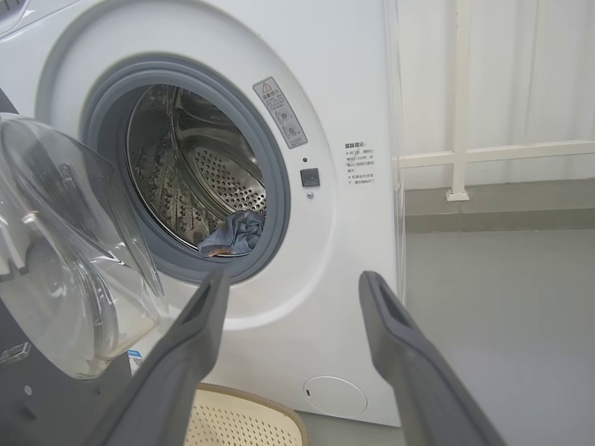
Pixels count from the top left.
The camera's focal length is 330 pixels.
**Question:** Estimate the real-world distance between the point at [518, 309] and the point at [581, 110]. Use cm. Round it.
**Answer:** 69 cm

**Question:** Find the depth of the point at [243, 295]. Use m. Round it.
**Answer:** 0.51 m

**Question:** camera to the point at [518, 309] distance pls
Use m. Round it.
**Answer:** 0.74 m

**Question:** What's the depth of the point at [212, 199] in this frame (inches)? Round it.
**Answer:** 32 in

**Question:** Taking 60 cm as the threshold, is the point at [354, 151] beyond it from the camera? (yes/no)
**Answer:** No

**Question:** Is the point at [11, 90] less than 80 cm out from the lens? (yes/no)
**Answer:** Yes

